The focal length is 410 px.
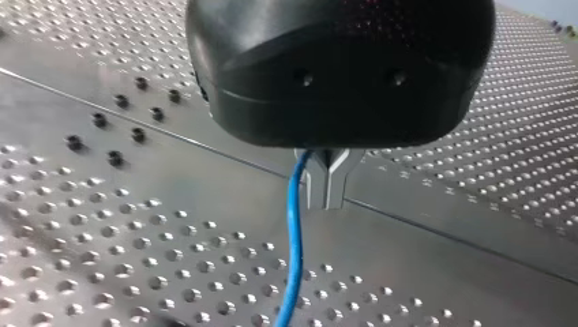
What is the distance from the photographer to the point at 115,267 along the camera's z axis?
0.762 feet

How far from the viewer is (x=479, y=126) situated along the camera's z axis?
45.3 centimetres

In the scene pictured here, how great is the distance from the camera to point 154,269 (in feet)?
0.780

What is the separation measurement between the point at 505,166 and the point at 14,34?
46.9cm

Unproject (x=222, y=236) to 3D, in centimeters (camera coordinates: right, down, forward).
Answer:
(-4.5, 4.1, 26.6)

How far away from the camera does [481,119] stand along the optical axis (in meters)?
0.467

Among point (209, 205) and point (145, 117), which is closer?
point (209, 205)

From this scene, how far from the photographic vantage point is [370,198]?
1.071ft

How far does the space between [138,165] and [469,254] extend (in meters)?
0.248

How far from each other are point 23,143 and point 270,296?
0.195 m

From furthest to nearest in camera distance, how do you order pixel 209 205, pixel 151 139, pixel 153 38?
pixel 153 38 > pixel 151 139 > pixel 209 205

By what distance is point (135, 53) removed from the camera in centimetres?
39.0

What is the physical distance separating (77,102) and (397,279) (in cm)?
27.1

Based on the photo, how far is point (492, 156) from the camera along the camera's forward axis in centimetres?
41.4

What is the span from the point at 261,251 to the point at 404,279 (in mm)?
97

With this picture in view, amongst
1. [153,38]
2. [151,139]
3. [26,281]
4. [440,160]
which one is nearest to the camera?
[26,281]

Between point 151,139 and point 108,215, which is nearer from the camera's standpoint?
point 108,215

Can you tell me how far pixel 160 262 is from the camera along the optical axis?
24.1 centimetres

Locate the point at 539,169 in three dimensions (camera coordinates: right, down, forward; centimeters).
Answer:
(24.9, -0.3, 42.1)

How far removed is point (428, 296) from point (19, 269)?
24.0 cm

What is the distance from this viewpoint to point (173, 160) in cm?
30.4

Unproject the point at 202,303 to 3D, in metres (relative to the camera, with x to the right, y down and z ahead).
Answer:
(-0.050, 0.072, 0.230)

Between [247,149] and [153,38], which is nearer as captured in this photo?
[247,149]
